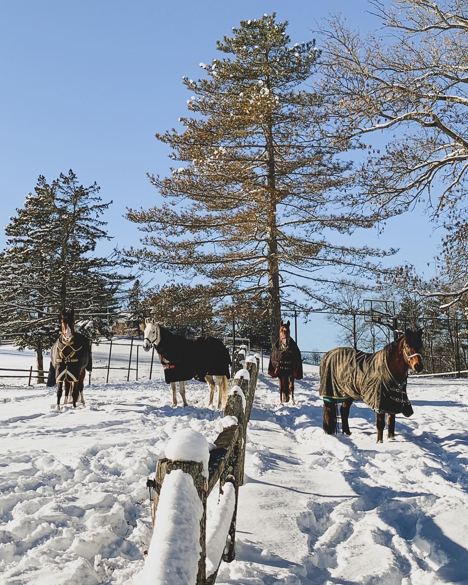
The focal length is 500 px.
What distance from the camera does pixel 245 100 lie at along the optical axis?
58.8 ft

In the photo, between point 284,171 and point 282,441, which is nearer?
point 282,441

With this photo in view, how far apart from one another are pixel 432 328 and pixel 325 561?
31252 millimetres

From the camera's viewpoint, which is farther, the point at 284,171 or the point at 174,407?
the point at 284,171

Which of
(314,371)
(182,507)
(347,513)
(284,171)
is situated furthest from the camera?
(314,371)

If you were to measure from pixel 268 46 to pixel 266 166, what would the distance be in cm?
464

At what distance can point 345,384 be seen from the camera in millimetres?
8195

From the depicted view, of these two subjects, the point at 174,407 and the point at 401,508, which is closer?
the point at 401,508

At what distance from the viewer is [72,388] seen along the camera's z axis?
446 inches

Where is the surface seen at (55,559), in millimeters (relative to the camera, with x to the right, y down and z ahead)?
(-1128, 1685, 3158)

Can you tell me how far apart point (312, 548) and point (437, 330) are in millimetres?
31182

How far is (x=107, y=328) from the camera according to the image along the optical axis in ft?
100.0

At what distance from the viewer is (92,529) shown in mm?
3596

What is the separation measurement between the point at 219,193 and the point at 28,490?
1659cm

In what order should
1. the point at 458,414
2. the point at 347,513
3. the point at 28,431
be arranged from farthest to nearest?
the point at 458,414 > the point at 28,431 > the point at 347,513

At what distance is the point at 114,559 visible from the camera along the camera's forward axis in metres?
3.25

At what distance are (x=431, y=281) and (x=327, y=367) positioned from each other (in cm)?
1148

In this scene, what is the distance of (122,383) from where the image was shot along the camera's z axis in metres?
19.7

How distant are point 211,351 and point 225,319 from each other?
9.23m

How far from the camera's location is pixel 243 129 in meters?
19.4

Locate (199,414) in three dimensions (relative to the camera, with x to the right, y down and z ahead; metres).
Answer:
(-0.69, 2.45, 10.02)

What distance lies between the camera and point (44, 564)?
309 cm

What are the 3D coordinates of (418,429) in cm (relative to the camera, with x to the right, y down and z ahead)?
(319, 238, 866)
